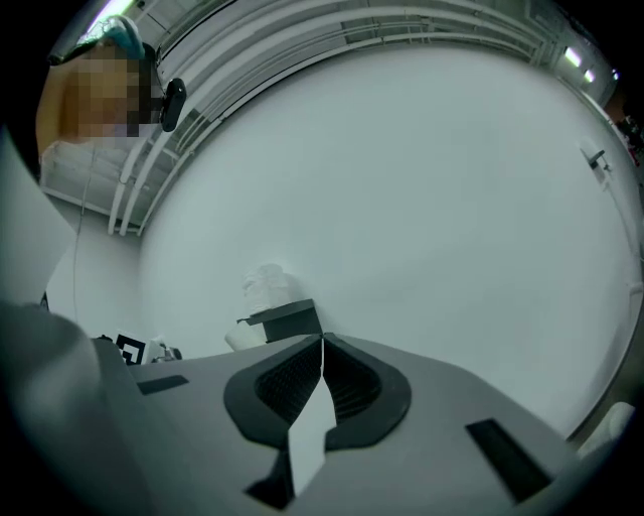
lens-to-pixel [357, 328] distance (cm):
31
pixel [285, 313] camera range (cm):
28
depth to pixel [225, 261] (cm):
50
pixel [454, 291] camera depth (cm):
26
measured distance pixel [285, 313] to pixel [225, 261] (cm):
37
